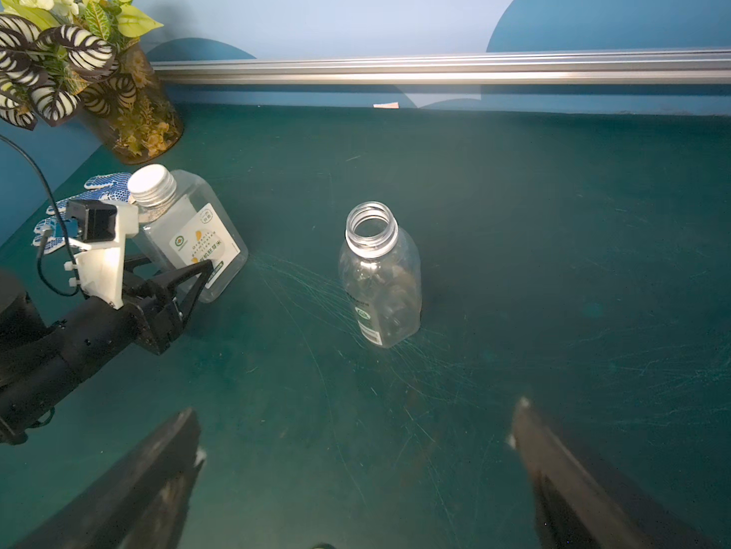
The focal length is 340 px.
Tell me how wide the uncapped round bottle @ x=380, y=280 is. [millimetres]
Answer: 70 mm.
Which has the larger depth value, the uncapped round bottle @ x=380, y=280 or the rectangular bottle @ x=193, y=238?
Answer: The rectangular bottle.
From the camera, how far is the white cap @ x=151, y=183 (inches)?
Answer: 13.2 in.
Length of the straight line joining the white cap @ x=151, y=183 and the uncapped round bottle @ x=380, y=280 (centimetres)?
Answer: 24.8 cm.
